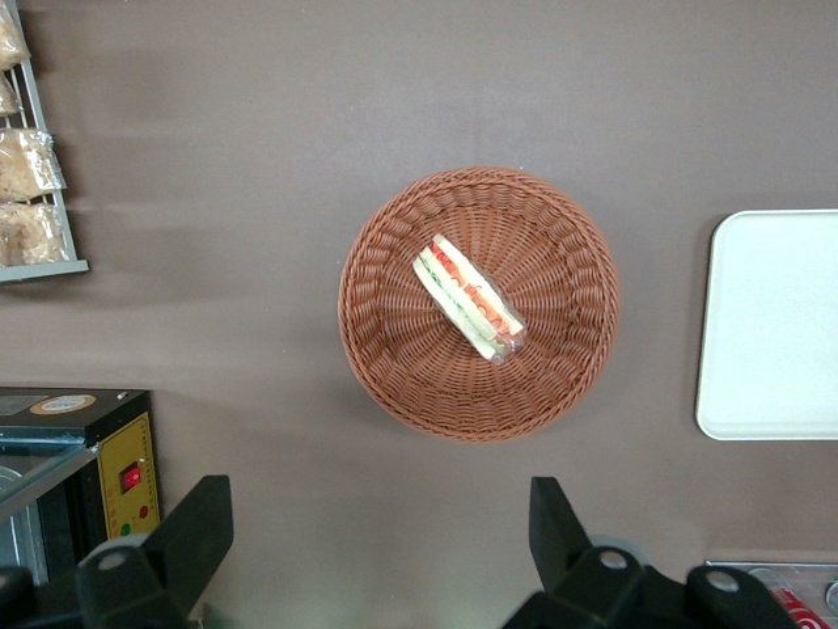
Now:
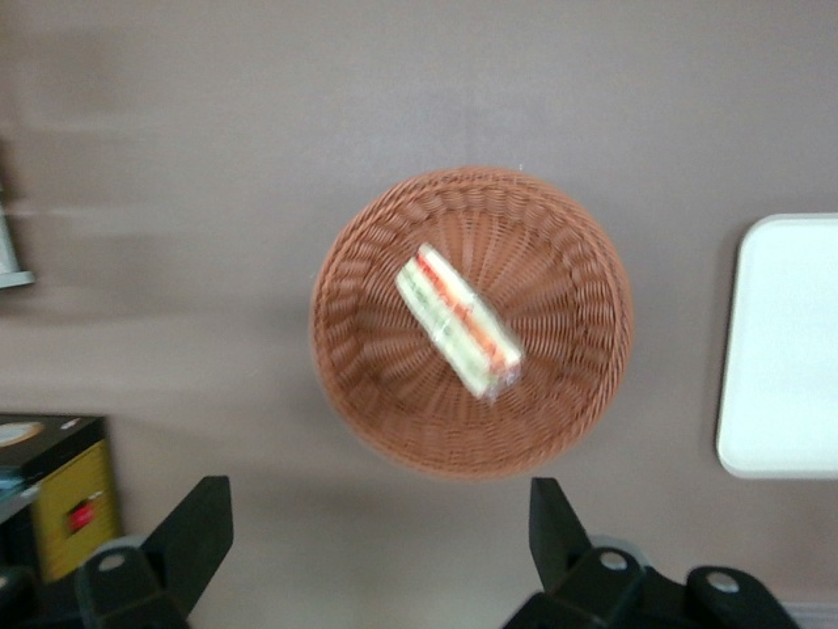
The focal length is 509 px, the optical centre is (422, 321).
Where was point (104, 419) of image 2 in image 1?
[149, 393]
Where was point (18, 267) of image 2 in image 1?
[77, 256]
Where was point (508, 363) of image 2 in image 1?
[512, 334]
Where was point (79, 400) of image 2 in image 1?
[127, 375]
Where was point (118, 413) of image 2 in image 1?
[162, 388]
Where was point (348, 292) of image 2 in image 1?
[371, 277]
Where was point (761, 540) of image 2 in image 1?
[737, 501]
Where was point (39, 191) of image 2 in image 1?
[98, 190]
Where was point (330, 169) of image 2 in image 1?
[355, 169]
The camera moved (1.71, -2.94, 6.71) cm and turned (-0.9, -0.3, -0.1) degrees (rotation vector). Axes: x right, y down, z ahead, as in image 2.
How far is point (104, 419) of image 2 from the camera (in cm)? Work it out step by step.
Match in image 1: (149, 393)
Lens distortion: small
Corrected for the turn = (149, 393) rotated by (0.9, 0.3, 0.1) degrees = (153, 384)
Shift in x = 153 - 104 = 49 px
Pixels from centre = 153 - 422 = -269 px
Depth = (focal length * move right - pixels from centre * move ahead) / shift = (509 * 1.71 - (-269) * 6.71) / 49 = (870.39 - (-1804.99)) / 49 = 2675.38 / 49 = 54.6 cm
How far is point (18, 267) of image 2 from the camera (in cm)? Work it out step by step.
Match in image 1: (77, 256)
Lens distortion: small
Corrected for the turn = (77, 256) rotated by (0.9, 0.3, 0.1) degrees = (80, 248)
Shift in x = 80 - 18 = 62 px
Pixels from centre = 80 - 422 = -342 px
Depth = (focal length * move right - pixels from centre * move ahead) / shift = (509 * 1.71 - (-342) * 6.71) / 62 = (870.39 - (-2294.82)) / 62 = 3165.21 / 62 = 51.1 cm
